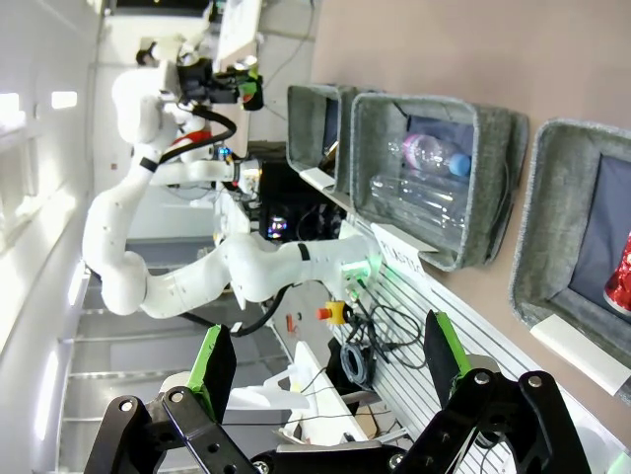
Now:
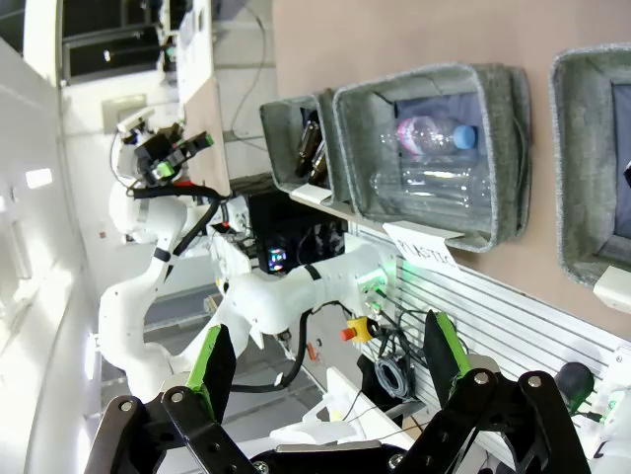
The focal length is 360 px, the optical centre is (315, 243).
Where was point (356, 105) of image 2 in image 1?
[374, 110]
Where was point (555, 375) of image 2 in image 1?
hidden
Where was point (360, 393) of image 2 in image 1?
[322, 371]
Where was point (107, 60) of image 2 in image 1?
[156, 2]
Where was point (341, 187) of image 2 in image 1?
[344, 179]
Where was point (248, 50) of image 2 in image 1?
[294, 23]
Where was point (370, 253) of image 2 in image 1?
[360, 244]
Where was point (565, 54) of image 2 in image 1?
[555, 121]
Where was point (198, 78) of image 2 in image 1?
[240, 39]
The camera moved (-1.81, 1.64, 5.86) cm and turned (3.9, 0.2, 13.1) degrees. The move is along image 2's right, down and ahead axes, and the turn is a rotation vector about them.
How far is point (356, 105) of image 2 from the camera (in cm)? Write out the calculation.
In image 1: (374, 110)
Lens distortion: too large to triangulate
Estimated depth ≈ 56.7 cm
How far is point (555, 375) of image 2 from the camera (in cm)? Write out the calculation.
In image 1: hidden, so can't triangulate
Estimated depth ≈ 52.1 cm
